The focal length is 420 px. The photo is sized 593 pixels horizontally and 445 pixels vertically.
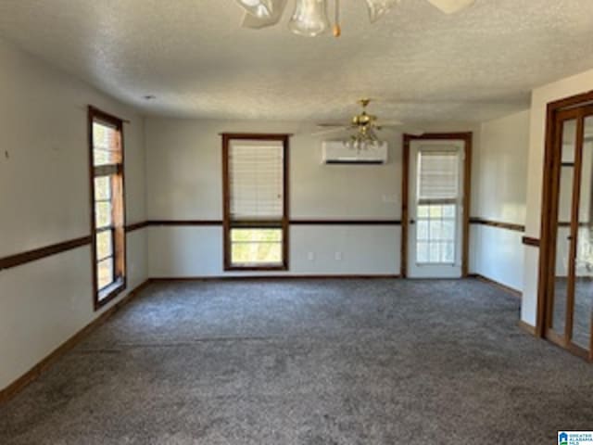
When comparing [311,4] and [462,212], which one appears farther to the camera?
[462,212]

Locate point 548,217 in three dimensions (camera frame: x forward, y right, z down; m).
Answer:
(3.72, 2.23, -0.05)

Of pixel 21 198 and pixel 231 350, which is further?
pixel 231 350

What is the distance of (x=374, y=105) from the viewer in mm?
4754

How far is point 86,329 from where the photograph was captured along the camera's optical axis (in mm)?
3852

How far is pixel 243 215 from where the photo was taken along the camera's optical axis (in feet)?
20.0

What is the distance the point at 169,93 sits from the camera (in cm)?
416

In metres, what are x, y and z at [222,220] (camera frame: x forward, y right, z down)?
(6.03, -1.06, -0.03)

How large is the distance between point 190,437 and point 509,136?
5192 millimetres

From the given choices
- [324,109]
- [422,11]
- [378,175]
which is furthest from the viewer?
[378,175]

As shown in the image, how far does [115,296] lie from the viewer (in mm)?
4637

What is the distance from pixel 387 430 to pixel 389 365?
870mm

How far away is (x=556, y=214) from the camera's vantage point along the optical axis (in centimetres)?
367

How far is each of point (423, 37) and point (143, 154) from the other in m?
4.35

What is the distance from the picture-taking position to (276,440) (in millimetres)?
2256

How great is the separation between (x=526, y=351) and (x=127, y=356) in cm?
326

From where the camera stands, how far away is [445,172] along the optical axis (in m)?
6.23

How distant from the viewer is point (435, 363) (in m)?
3.22

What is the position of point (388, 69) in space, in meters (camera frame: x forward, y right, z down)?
(3.33, 0.73, -1.21)

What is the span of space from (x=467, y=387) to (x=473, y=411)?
1.00ft

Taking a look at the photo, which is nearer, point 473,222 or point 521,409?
point 521,409

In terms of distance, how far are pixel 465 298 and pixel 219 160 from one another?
3750mm

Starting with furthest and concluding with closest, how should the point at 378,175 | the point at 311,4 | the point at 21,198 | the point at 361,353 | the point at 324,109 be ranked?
the point at 378,175, the point at 324,109, the point at 361,353, the point at 21,198, the point at 311,4
